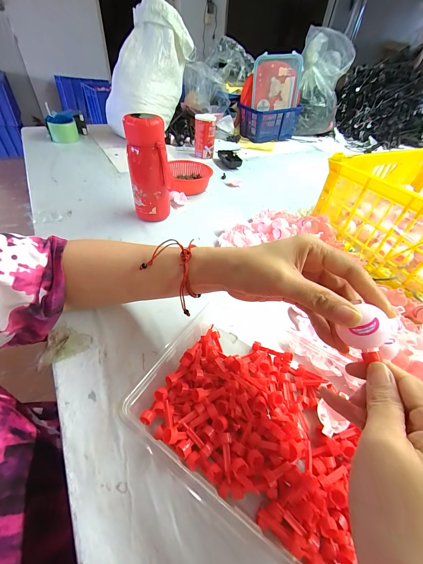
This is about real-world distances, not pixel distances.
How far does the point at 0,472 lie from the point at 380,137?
4.847 feet

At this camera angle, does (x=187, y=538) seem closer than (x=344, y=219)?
Yes

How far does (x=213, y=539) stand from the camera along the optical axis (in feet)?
0.590

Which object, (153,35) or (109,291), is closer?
(109,291)

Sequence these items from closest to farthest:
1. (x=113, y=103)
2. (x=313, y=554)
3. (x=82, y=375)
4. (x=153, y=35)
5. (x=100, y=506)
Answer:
(x=313, y=554) < (x=100, y=506) < (x=82, y=375) < (x=153, y=35) < (x=113, y=103)

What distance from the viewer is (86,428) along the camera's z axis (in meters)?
0.225

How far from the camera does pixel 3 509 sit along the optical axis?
0.673ft

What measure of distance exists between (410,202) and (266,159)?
0.605m

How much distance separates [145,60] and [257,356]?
87.2 centimetres

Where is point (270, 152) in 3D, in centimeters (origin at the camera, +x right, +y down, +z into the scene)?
(21.8, -47.8, 87.5)

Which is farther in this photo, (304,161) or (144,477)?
(304,161)

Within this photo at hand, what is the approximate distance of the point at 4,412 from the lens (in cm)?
21.5

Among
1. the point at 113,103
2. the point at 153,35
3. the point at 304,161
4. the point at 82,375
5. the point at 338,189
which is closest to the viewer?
the point at 82,375

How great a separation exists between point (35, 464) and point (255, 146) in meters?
1.051

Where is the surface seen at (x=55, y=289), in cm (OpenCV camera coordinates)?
(-17.3, 0.8, 26.2)

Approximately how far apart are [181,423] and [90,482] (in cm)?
8.6

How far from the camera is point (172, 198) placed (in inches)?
21.70

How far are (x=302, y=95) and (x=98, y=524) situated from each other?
132.9 centimetres

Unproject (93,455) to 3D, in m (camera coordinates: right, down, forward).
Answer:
(-0.105, 0.155, 0.212)

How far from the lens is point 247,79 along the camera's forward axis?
2.938ft

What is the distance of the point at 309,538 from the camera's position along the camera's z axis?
173mm

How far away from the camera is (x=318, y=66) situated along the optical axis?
93.5cm

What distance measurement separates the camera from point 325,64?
94.6 cm
